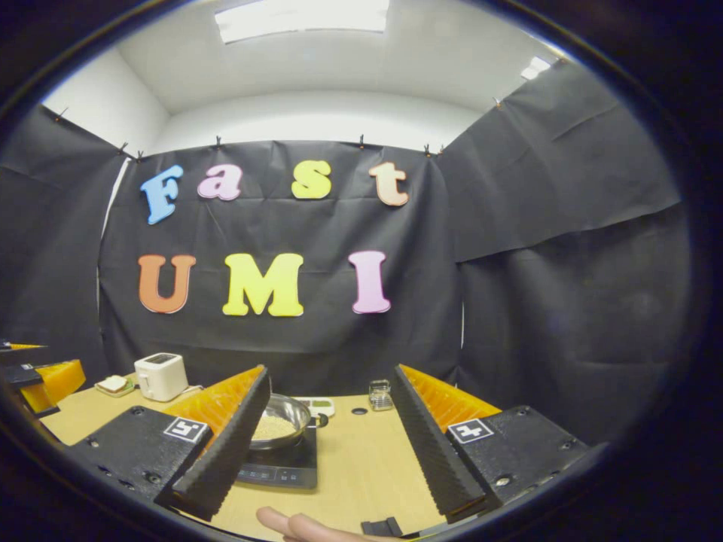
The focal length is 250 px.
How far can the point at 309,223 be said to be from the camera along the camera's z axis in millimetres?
1090

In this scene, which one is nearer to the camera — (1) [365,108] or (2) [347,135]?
(2) [347,135]

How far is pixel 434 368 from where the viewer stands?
3.277 feet

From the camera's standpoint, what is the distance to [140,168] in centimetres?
89.6

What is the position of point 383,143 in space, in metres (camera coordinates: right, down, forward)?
(0.163, -0.885, 1.291)

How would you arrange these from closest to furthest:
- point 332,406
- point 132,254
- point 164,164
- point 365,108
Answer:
point 332,406 → point 132,254 → point 164,164 → point 365,108

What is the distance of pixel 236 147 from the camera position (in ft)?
3.599

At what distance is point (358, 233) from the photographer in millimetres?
1103

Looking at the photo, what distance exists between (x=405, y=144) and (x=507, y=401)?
1618 millimetres

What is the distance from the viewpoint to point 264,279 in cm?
98.7

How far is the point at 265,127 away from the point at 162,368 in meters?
2.271

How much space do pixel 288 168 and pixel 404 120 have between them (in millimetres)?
1603

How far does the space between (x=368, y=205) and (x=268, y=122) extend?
65.29 inches

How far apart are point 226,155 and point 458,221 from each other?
1.317 meters

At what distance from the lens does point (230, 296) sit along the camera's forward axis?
0.928m

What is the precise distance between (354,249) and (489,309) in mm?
663

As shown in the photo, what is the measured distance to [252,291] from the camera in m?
0.960

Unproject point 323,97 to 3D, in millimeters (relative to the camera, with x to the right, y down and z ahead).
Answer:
(-317, -2137, 1935)

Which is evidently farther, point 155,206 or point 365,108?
point 365,108

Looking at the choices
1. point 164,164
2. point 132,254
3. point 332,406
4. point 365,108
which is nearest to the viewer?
point 332,406

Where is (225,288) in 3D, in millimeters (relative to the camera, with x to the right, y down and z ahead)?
(-587, 86, 930)

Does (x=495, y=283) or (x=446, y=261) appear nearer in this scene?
(x=495, y=283)

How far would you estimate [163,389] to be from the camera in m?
0.506
